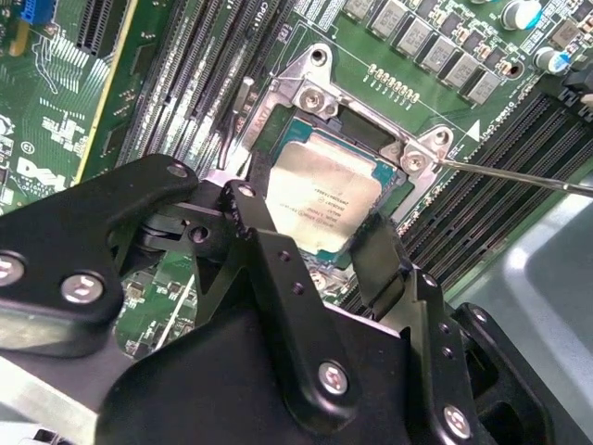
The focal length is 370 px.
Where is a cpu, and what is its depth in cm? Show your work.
Location: (324, 196)
Endpoints: (272, 168), (367, 216)
Span in the image = sqrt((367 - 272)^2 + (216 - 168)^2) = 106 px
Actual span: about 4.3 cm
Depth = focal length * actual span / span in the image = 370 * 4.3 / 106 = 15.0 cm
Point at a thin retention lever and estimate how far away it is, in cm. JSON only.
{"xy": [519, 176], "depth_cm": 14.6}
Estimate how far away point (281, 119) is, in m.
0.138
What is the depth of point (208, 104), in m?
0.135
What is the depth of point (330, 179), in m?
0.142
